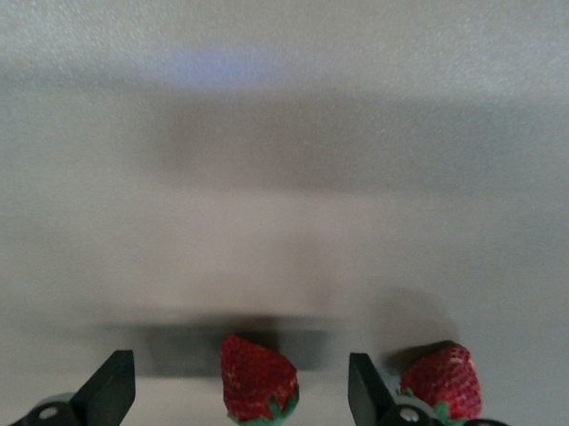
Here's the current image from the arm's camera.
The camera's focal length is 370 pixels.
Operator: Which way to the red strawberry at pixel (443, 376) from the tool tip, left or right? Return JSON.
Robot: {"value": "right"}
